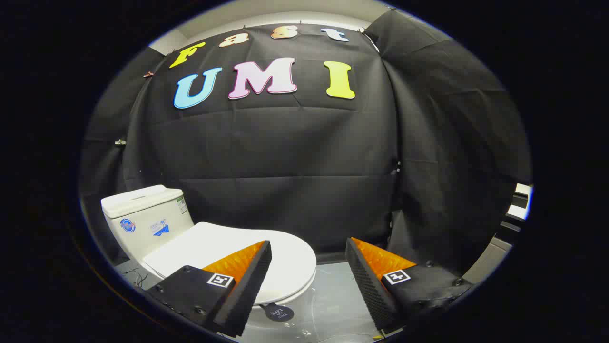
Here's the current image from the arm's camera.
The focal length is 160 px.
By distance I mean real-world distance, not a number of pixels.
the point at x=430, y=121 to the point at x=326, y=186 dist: 68.4 cm
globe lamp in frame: no
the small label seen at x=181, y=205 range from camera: 44.1 cm
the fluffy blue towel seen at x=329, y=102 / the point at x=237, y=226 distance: no fluffy blue towel visible
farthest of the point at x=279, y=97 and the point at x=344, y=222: the point at x=344, y=222
